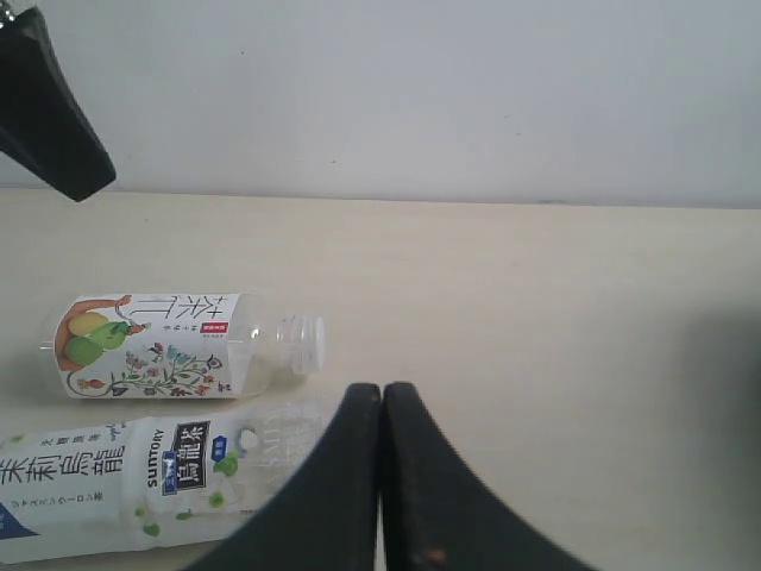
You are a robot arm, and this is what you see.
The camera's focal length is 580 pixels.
How far left or right, up or down, and forward or back must the fingertips move to reach the blue-label bottle @ 120,482 (centimetres)?
Approximately 11.8 cm to the left, 12.0 cm down and 12.2 cm forward.
Relative to where the hand is now, is the pear-label bottle @ 180,345 left or right?
Left, no doubt.
Along the viewing direction, how far away is the pear-label bottle @ 180,345 (centimetres)?
Around 37.1 cm.
